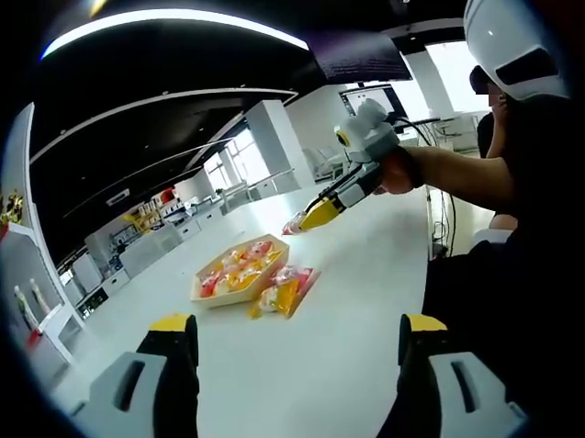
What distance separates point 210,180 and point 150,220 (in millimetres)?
3110

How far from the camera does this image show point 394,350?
11.8 centimetres

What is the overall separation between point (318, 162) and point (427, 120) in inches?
100.16

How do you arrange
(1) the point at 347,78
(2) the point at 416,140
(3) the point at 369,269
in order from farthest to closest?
(2) the point at 416,140, (1) the point at 347,78, (3) the point at 369,269

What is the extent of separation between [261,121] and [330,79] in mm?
3831

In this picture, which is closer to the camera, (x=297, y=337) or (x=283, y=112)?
(x=297, y=337)

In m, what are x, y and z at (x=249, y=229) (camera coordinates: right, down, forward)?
(-0.153, 0.035, 0.673)

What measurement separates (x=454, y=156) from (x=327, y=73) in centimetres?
69.3

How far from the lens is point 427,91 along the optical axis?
2.65m

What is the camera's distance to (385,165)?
238 millimetres

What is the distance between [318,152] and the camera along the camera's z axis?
3076mm

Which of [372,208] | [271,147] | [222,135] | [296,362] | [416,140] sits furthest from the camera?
[222,135]

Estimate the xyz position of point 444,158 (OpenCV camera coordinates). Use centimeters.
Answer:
(23.0, -9.4, 21.7)

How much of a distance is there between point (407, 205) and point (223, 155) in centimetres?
595.6

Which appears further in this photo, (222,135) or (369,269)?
(222,135)

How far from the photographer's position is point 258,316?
23.4 centimetres

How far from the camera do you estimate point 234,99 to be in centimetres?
336.5

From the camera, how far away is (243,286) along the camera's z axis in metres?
0.29

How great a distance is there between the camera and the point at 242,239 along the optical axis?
59.5cm

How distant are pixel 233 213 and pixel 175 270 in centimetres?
66.9

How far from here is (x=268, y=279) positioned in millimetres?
281

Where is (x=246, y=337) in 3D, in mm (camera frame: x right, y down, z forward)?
(-58, 146, 202)

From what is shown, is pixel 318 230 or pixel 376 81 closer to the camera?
pixel 318 230
